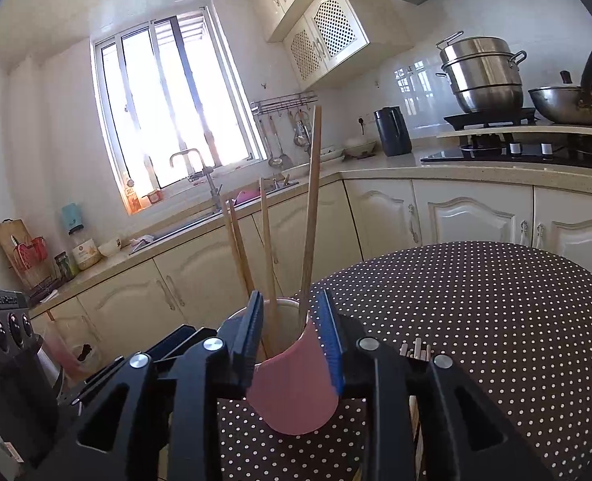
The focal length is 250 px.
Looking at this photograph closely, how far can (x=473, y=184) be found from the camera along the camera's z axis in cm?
50.5

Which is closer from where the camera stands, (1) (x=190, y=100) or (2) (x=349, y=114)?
(1) (x=190, y=100)

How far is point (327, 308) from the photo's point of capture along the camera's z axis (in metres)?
0.10

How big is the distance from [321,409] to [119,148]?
1675 mm

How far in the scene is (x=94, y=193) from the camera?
1092mm

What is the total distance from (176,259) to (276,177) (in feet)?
2.57

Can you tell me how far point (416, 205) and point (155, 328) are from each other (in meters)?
1.09

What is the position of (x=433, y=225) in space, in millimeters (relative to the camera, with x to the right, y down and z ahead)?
(433, -45, 694)

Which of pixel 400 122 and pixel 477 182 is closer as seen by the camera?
pixel 477 182

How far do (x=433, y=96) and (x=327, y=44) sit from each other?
2.058 feet

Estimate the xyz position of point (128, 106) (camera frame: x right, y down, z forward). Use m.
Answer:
(-1.079, -0.863, 1.161)

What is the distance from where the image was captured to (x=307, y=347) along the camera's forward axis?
15.9cm

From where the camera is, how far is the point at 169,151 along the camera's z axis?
1.34 m

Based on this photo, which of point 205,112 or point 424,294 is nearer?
point 424,294

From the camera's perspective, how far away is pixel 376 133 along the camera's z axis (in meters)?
1.48

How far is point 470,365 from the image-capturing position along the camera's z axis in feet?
0.56

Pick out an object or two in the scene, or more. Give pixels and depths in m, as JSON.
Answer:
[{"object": "cup", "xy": [294, 393], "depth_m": 0.155}]

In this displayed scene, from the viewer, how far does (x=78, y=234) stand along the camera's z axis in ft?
3.37
